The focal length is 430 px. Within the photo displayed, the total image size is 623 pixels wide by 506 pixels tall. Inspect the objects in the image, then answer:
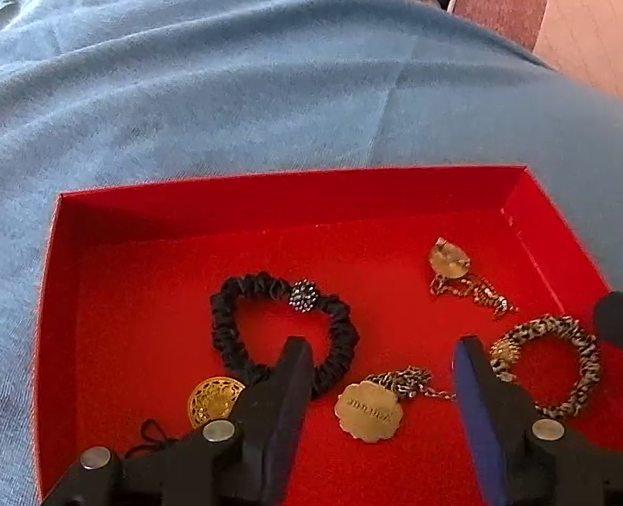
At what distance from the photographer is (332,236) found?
205 millimetres

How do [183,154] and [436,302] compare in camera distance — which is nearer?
[436,302]

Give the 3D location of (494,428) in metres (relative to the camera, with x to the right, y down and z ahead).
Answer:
(0.035, 0.036, 0.075)

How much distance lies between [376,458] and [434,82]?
11.49 inches

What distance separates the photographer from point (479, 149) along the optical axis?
0.275 m

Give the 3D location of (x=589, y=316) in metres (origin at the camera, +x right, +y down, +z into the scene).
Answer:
(0.133, 0.033, 0.174)

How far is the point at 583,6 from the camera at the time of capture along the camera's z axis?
373 mm

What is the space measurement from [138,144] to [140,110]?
0.087ft

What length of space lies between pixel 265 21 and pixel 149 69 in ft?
0.360

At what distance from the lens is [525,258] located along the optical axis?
0.698ft

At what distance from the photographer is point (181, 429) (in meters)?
0.141

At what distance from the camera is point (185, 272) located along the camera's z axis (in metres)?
0.182

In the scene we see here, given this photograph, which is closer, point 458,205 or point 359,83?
point 458,205

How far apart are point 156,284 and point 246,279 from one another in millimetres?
41

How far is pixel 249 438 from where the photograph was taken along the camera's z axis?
3.17 inches

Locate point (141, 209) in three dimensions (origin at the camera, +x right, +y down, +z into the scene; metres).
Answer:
(-0.074, -0.018, 0.175)

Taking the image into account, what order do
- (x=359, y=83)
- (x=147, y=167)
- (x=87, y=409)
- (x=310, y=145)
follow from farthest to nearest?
(x=359, y=83) > (x=310, y=145) > (x=147, y=167) > (x=87, y=409)

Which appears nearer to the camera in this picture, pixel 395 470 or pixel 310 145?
pixel 395 470

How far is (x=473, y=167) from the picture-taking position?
20.3 centimetres

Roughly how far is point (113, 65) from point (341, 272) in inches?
8.75

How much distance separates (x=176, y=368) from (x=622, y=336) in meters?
0.163

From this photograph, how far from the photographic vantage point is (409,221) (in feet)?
0.712

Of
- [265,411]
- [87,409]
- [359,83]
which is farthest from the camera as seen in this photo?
[359,83]
